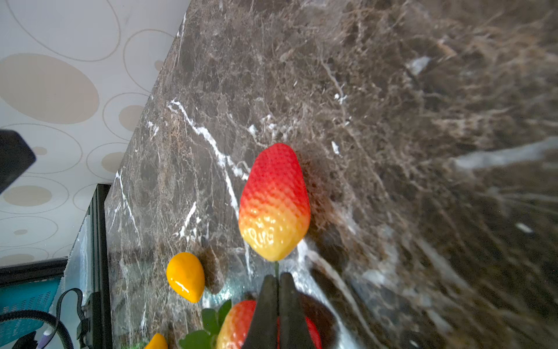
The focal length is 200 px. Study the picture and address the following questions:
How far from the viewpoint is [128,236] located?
0.285 meters

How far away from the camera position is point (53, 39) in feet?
0.874

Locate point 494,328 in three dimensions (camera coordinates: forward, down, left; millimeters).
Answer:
(66, 50, -73)

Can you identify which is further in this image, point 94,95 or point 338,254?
point 94,95

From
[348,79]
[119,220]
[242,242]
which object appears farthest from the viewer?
[119,220]

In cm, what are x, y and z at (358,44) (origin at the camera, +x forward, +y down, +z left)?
(10.8, -6.6, -4.4)

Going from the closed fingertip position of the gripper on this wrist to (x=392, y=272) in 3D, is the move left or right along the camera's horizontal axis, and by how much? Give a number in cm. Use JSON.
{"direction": "right", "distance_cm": 5.1}

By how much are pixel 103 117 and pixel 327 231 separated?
1.457ft

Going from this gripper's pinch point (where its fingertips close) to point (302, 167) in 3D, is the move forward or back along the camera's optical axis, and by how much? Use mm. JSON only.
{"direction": "forward", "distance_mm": 26}

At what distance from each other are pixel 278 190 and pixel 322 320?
67mm

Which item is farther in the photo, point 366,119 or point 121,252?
point 121,252

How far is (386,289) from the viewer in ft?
0.282

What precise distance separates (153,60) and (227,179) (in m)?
0.310

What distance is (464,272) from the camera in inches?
2.83

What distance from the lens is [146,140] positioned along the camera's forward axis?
0.289 metres

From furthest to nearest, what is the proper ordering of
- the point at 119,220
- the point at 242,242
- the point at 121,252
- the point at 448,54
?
1. the point at 119,220
2. the point at 121,252
3. the point at 242,242
4. the point at 448,54

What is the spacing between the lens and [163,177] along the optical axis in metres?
0.238

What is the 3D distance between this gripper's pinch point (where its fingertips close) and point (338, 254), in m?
0.034

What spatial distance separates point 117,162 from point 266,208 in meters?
0.482

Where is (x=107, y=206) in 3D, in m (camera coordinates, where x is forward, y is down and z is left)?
(0.374, 0.061, 0.327)

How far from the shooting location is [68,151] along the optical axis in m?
0.365

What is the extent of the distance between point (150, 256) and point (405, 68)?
0.290m

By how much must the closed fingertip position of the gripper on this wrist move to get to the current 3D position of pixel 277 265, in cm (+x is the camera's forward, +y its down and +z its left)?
(2.4, 0.2, 0.0)

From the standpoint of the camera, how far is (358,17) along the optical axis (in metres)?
0.110

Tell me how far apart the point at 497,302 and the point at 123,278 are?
374 mm

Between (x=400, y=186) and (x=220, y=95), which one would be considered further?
(x=220, y=95)

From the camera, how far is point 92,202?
44.7 cm
